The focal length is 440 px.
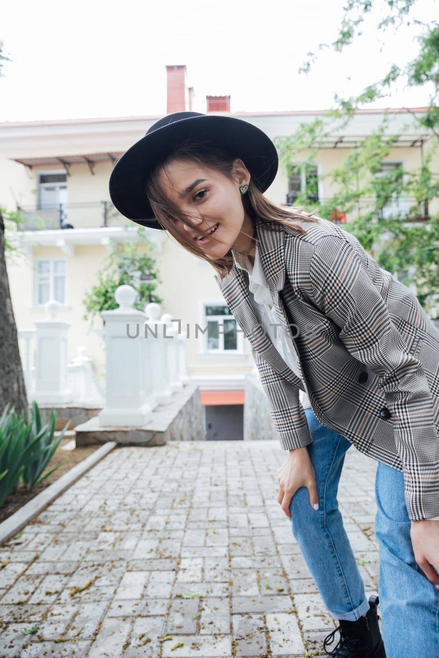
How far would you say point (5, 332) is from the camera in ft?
12.3

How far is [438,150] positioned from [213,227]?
1227cm

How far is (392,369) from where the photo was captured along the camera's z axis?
3.36 ft

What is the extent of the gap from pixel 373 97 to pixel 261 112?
565 centimetres

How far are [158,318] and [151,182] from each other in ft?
23.4

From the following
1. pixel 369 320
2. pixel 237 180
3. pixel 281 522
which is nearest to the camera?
pixel 369 320

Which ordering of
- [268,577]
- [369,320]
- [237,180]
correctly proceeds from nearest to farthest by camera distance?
[369,320]
[237,180]
[268,577]

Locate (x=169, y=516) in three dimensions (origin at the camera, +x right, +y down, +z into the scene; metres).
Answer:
(-0.32, 1.21, 2.84)

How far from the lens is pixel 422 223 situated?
314 inches

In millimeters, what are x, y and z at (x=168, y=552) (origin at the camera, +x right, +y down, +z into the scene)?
(-268, 1173, 2316)

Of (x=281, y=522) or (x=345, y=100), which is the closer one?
(x=281, y=522)

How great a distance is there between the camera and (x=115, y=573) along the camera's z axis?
2.10 metres

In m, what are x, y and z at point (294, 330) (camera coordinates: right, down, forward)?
(0.20, 0.00, 1.19)

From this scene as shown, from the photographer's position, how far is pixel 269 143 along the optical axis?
4.01ft

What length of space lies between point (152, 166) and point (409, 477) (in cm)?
101

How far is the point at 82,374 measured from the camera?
7785 millimetres

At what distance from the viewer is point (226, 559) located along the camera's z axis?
2.22 metres

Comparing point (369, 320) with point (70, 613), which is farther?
point (70, 613)

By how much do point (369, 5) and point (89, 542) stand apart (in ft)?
19.9

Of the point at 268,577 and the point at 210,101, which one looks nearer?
the point at 268,577

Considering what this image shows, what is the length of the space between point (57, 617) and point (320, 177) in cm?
677

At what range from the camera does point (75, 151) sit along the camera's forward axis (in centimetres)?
1324

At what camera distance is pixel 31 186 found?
14.3 metres
